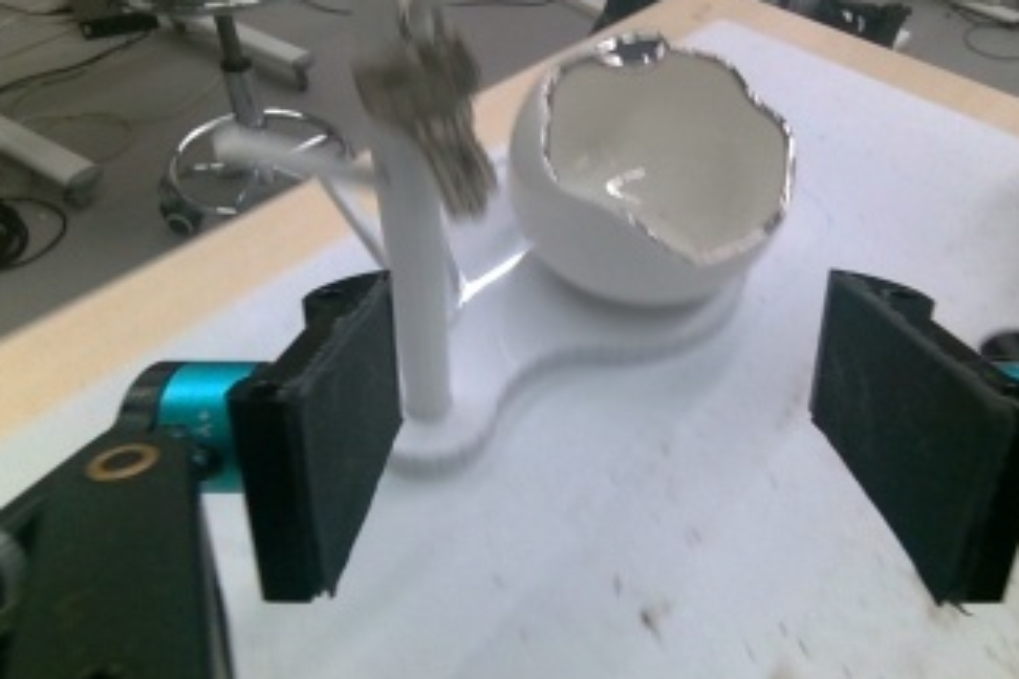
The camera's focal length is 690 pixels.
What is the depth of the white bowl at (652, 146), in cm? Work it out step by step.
True size ≈ 13.1 cm
Edges: (601, 296), (693, 52)
Apparent size = √((693 - 601)² + (296 - 52)²) = 261 px
Depth = focal length · true size / apparent size = 690 · 13.1 / 261 = 34.6 cm
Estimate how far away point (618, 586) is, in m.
0.26
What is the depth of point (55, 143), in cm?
142.8
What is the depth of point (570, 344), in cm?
32.6
